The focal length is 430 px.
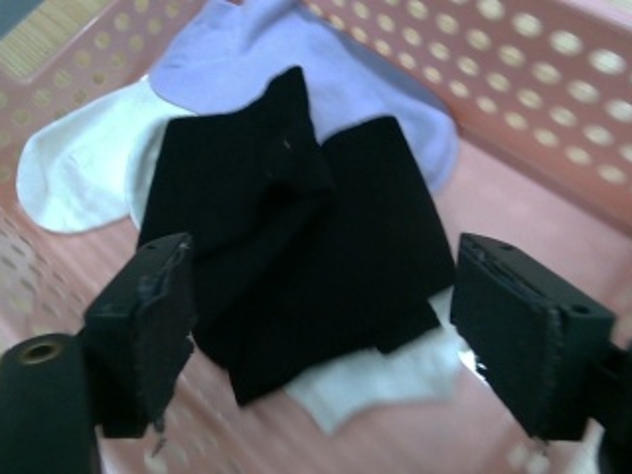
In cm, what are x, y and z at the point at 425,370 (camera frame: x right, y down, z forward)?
(4.5, 5.5, 18.2)

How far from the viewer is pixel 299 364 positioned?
0.173 metres

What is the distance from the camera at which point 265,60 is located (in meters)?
0.238

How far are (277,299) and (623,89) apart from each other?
0.149 metres

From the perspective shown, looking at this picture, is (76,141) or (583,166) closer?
(583,166)

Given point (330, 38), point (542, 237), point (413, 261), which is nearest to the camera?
point (413, 261)

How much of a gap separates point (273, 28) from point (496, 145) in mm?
134

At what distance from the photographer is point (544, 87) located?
0.588 ft

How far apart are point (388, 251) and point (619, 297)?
3.81 inches

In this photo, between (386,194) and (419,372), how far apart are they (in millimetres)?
76

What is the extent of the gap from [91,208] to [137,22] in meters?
0.107

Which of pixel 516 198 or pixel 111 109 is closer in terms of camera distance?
pixel 516 198

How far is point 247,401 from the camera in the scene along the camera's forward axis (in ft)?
0.608

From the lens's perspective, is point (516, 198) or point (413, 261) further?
point (516, 198)

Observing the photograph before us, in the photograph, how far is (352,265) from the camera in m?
0.176

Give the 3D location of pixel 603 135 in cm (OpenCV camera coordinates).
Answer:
(11.4, -4.1, 17.9)

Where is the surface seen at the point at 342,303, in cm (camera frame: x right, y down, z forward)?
(1.0, 2.6, 17.3)

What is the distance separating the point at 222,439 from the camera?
7.37 inches

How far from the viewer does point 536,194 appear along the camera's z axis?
8.32 inches

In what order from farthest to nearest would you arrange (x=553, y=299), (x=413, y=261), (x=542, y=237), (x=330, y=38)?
(x=330, y=38) → (x=542, y=237) → (x=413, y=261) → (x=553, y=299)

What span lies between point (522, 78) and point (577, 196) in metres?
0.065

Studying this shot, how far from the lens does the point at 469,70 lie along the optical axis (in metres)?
0.197

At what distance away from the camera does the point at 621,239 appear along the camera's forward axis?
20.1 centimetres
